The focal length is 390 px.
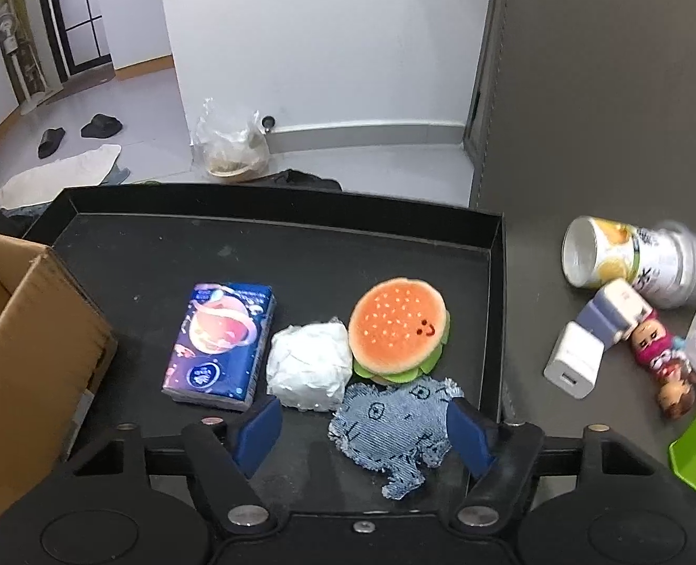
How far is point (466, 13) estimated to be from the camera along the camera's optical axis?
92.5 cm

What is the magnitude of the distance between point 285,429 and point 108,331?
0.13 metres

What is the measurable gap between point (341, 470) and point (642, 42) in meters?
0.42

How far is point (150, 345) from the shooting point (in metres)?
0.24

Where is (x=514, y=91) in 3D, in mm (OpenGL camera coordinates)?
(129, 153, -262)

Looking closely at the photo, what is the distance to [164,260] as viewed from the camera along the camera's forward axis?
28.4 centimetres

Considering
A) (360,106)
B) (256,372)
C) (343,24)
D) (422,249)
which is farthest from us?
(360,106)

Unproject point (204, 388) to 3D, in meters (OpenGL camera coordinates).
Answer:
(-0.077, -0.055, -0.193)

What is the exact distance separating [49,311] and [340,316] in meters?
0.17

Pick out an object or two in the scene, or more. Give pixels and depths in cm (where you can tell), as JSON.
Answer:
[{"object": "blue tissue pack", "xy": [220, 343], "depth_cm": 20.8}, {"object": "box", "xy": [12, 345]}, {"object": "burger plush", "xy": [398, 330], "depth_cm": 19.2}, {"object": "small doll", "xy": [666, 364], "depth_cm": 23.5}, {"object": "denim soft toy", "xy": [396, 425], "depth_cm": 17.4}, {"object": "tipped can", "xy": [626, 259], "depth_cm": 26.7}]

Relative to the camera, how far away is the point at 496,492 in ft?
0.20

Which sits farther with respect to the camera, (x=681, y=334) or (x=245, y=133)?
(x=245, y=133)

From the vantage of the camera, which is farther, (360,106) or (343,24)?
(360,106)

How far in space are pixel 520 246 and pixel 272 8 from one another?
3.260ft

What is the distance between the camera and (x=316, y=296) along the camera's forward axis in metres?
0.25

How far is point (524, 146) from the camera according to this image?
0.937 ft

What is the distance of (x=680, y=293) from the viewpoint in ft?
0.87

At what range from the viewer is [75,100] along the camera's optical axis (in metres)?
1.80
